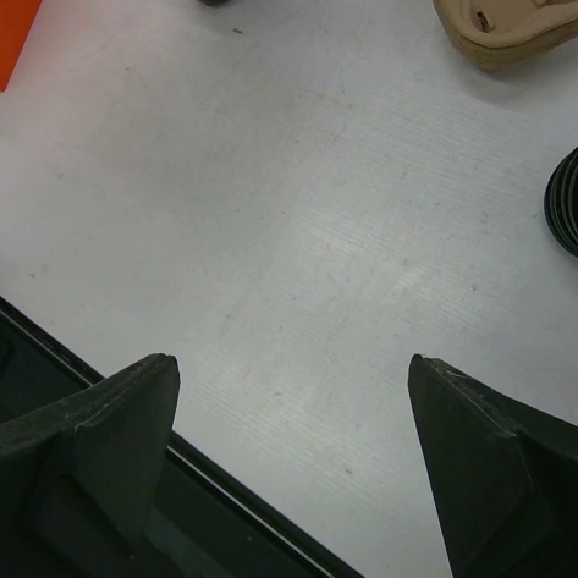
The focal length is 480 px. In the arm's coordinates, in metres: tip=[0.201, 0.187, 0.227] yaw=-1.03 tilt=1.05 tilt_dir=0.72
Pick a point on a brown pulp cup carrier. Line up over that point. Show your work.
Brown pulp cup carrier: at (548, 21)
Going straight down, the gripper lands at: (377, 352)
Error right in the image ≈ 0.122 m
Error up in the image ≈ 0.213 m
Image right, in the arm's axes = (cos(yaw), sin(yaw)) = (cos(-1.03), sin(-1.03)) = (0.515, -0.857)
Image up, in the arm's axes = (-sin(yaw), cos(yaw)) = (0.857, 0.515)
Move = error right · image right + error up · image up = 0.122 · (0.515, -0.857) + 0.213 · (0.857, 0.515) = (0.245, 0.005) m
New position = tip + move = (0.201, 0.187) + (0.245, 0.005) = (0.446, 0.192) m
Distance to move = √(0.245² + 0.005²) = 0.245 m
Lined up already (within 0.02 m)? 0.245 ≥ 0.02, so no
